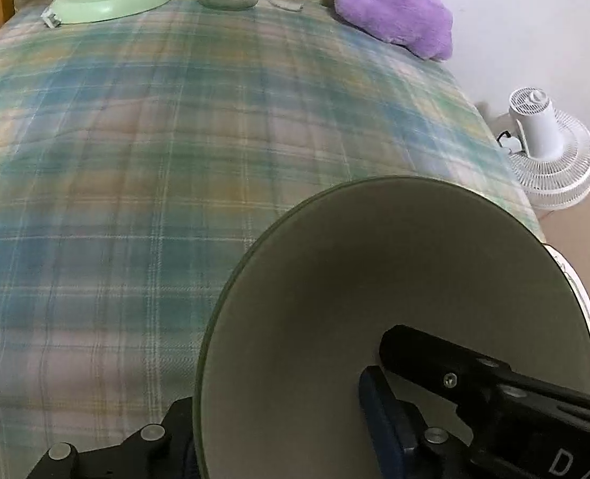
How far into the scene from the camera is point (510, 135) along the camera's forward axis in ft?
1.887

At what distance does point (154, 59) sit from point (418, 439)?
31.7 centimetres

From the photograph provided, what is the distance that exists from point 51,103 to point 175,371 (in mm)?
222

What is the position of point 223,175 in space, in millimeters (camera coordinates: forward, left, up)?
(198, 44, 41)

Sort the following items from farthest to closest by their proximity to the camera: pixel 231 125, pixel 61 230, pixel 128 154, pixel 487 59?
pixel 487 59
pixel 231 125
pixel 128 154
pixel 61 230

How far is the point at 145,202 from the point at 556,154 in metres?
0.767

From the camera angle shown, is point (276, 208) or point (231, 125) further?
point (231, 125)

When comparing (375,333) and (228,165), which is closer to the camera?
(375,333)

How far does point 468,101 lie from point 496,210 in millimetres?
456

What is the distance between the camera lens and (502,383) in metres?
0.067

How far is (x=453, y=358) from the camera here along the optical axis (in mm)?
90

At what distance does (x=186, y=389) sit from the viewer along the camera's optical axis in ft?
0.433

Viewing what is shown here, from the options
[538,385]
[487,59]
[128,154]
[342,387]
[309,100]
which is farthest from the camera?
[487,59]

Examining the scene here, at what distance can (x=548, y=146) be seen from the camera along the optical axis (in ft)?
1.715

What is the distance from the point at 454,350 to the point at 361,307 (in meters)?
0.037

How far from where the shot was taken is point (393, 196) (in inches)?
3.91

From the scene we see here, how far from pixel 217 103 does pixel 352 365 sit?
0.210 meters

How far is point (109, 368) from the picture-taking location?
0.405ft

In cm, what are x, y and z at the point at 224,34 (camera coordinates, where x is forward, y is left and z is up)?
(29.5, 7.3, 22.4)

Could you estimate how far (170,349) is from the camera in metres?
0.139

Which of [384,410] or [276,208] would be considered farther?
[276,208]

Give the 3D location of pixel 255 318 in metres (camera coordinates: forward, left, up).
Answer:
(0.079, 0.010, -0.020)

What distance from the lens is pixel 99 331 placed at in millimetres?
130
